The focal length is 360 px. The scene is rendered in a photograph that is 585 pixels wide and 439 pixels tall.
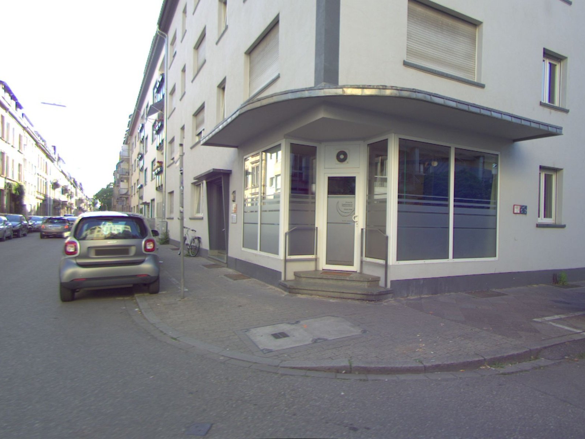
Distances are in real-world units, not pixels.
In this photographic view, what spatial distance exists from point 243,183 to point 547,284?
26.0 ft

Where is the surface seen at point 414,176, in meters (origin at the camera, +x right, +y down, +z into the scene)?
(3.87, -1.30, 11.35)

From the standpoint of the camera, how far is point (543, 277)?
910 centimetres

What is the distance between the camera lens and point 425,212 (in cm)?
736

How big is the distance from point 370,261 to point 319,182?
1969mm

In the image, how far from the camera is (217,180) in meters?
12.0

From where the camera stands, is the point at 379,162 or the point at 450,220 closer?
the point at 450,220

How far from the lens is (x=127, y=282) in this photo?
21.5 feet

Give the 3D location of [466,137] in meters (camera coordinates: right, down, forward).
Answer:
(3.76, -1.70, 7.72)

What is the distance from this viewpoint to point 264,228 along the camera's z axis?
8215 mm

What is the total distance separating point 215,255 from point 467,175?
26.0ft

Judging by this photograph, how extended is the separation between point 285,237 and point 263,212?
3.41 feet

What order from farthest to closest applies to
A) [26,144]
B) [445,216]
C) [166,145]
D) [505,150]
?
[26,144], [166,145], [505,150], [445,216]

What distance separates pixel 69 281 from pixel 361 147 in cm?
594

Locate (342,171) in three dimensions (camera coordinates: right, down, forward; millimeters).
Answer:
(1072, -978, 7659)

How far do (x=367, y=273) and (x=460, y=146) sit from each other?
10.8ft

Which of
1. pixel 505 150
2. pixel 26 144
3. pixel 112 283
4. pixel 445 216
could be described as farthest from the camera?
pixel 26 144

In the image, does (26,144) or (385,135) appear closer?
(385,135)

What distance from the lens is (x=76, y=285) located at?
6201 mm

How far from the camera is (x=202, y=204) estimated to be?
13.2 meters

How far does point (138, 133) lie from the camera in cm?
3716

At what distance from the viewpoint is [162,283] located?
7957mm

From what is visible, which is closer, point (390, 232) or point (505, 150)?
point (390, 232)
